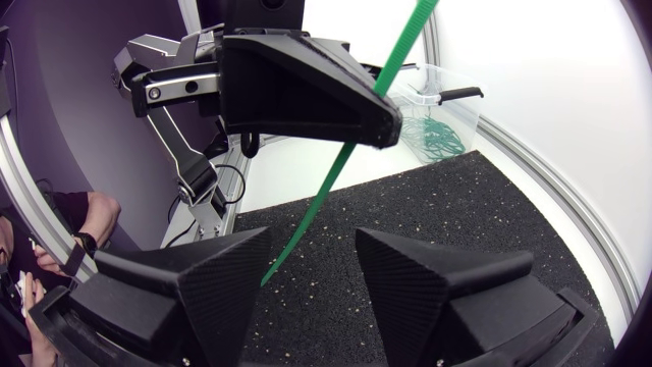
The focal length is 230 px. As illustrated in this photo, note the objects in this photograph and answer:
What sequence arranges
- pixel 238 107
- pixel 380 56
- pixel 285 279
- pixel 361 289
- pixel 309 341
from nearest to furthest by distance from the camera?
1. pixel 238 107
2. pixel 309 341
3. pixel 361 289
4. pixel 285 279
5. pixel 380 56

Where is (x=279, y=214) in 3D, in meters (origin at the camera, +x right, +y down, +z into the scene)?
(-0.075, 0.087, 0.464)

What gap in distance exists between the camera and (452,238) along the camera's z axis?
0.31 metres

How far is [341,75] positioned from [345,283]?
30.7 cm

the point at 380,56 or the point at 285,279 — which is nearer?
the point at 285,279

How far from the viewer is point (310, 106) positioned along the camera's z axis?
3.32 inches

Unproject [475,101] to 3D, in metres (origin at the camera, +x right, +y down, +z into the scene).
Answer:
(0.336, -0.149, 0.390)

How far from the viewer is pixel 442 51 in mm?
644

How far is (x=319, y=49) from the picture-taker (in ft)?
0.30

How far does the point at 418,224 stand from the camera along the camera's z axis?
0.36m

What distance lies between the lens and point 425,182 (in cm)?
43.1

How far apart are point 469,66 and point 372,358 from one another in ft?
2.46

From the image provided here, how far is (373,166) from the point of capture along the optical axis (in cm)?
54.0

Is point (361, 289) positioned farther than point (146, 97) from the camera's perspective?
Yes

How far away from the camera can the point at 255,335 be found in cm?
26.1

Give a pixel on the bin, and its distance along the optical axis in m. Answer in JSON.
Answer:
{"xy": [439, 102], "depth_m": 0.366}

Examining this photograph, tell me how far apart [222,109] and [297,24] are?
0.260ft

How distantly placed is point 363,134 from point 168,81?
97 millimetres
